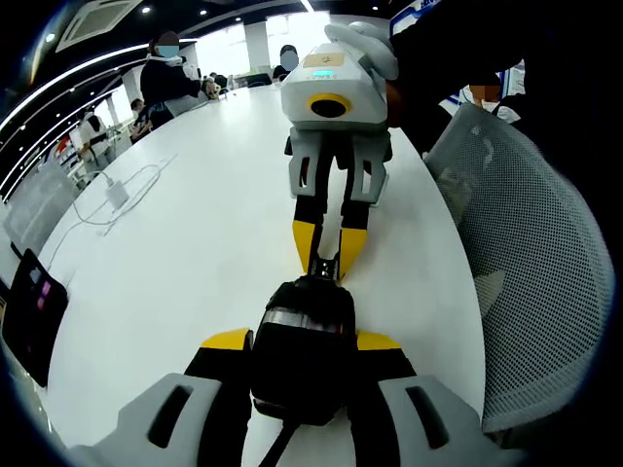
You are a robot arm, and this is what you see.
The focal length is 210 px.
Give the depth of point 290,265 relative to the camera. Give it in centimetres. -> 20.2 cm
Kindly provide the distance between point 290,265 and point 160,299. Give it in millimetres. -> 153 mm
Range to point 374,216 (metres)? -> 0.242 m
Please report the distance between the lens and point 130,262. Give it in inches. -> 8.4 in
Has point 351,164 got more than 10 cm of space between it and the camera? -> yes
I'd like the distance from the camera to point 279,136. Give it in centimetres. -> 43.8 cm
